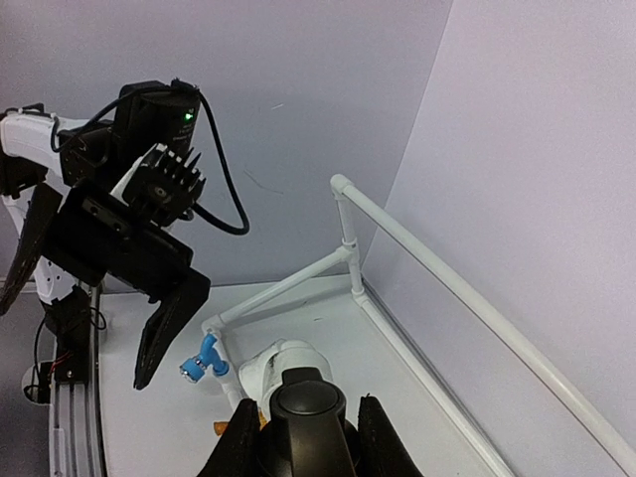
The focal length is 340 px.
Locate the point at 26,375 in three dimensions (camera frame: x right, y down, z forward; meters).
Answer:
(-0.541, 0.259, 0.459)

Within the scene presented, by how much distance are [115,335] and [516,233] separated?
2.801ft

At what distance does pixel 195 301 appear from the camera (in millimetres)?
217

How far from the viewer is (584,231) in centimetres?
47.0

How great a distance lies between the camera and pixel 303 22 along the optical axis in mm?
590

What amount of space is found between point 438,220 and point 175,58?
678mm

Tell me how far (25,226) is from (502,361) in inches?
31.09

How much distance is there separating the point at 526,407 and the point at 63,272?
90.9 cm

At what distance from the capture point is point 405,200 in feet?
2.924

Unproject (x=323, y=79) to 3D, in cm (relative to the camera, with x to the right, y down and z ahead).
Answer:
(2.8, -34.4, 68.0)

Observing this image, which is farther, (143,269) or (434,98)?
(434,98)

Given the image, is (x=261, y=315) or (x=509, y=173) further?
(x=261, y=315)

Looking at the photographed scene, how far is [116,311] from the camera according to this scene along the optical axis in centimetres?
68.1

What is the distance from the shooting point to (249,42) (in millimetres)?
576

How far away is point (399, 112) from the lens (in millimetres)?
805

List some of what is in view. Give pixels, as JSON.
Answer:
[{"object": "white fitting", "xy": [283, 360]}]

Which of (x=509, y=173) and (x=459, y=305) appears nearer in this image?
(x=509, y=173)

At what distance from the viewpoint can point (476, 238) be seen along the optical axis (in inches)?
27.28
